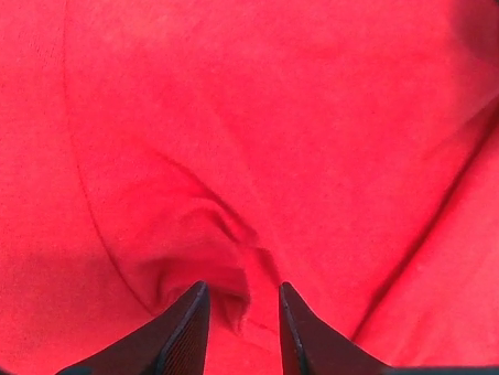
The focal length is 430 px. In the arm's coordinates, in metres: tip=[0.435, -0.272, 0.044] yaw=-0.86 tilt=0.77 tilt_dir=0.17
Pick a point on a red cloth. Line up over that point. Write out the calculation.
Red cloth: pixel (128, 135)
Spot straight below the gripper: (225, 281)
Offset right in the image ≈ -0.030 m
Offset up in the image ≈ 0.054 m
Image right, in the arm's axes = (cos(yaw), sin(yaw)) = (cos(-0.86), sin(-0.86)) = (0.652, -0.758)
Image up, in the arm's axes = (-sin(yaw), cos(yaw)) = (0.758, 0.652)
Move = offset right × image right + offset up × image up = -0.030 × (0.652, -0.758) + 0.054 × (0.758, 0.652) = (0.021, 0.058) m
New position = tip + move = (0.435, -0.272) + (0.021, 0.058) = (0.456, -0.214) m
Length of the move = √(0.021² + 0.058²) = 0.062 m
Lined up already (within 0.02 m)? 0.062 ≥ 0.02, so no
